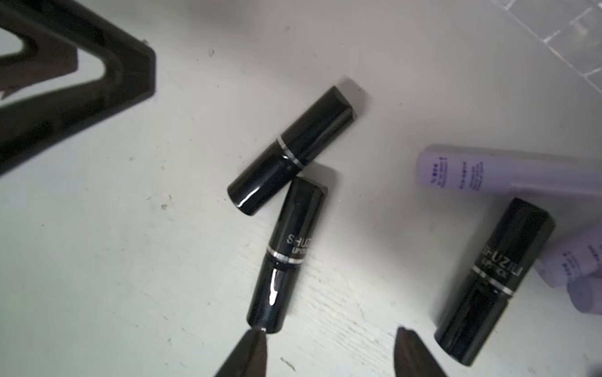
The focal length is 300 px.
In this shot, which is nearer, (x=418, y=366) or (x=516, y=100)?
(x=418, y=366)

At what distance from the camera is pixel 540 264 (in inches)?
5.35

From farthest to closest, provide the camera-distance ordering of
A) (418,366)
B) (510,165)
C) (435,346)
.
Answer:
(435,346) > (510,165) > (418,366)

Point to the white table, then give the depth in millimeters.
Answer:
(125, 254), 194 millimeters

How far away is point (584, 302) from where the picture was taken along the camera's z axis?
0.131m

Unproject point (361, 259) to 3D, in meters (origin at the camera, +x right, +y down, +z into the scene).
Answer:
(0.033, 0.035, 0.162)

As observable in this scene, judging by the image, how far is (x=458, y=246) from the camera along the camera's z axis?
0.151m

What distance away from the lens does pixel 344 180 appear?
0.160 m

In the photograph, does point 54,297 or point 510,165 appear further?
point 54,297

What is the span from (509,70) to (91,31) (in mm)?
166

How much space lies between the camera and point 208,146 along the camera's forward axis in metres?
0.176

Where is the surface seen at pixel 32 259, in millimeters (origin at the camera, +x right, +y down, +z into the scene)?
(-170, 41, 211)

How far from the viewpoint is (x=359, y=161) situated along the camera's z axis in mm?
158

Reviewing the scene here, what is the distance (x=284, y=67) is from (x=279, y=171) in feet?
0.180

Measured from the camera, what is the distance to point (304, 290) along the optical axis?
170 millimetres

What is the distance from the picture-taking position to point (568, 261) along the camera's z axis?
128 mm

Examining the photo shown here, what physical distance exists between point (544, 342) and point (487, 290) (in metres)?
0.046

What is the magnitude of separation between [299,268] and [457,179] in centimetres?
8.8
